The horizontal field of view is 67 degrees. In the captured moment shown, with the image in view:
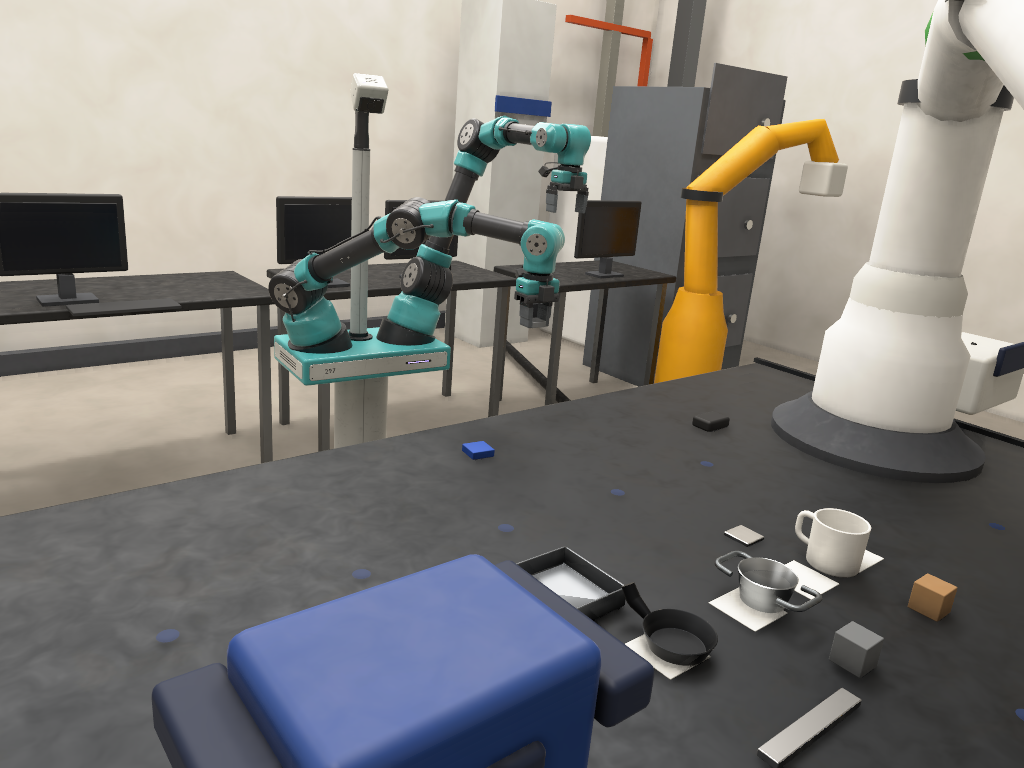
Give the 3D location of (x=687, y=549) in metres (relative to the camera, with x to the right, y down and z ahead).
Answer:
(0.324, 0.306, 1.420)

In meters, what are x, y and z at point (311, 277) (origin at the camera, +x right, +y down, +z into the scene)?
(-0.561, -0.298, 2.152)

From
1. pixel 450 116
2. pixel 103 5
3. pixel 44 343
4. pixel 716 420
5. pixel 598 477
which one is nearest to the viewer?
pixel 598 477

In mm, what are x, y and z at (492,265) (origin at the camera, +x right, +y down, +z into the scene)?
(-136, -826, 5359)

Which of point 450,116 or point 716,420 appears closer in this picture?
point 716,420

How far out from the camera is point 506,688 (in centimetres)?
49.3

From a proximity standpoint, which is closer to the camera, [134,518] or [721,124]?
[134,518]

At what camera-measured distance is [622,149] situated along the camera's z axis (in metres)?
4.76

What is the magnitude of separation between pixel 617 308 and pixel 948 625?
3.83 meters

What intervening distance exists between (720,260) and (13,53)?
4.05m

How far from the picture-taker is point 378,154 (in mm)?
5368

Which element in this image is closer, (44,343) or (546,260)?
(546,260)

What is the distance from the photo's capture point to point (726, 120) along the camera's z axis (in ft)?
14.46

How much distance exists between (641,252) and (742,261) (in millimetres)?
702

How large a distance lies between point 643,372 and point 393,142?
94.17 inches

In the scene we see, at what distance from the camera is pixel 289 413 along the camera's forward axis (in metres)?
3.86

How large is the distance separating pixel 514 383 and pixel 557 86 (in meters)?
2.77

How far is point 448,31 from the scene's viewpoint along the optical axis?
17.803 ft

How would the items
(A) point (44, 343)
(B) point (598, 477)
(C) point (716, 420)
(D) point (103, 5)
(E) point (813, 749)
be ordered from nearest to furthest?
(E) point (813, 749), (B) point (598, 477), (C) point (716, 420), (D) point (103, 5), (A) point (44, 343)

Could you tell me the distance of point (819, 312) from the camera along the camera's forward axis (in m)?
5.81

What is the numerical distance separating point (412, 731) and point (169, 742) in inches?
6.35

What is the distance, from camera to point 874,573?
4.561 feet

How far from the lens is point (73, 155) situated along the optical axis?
424.1 centimetres
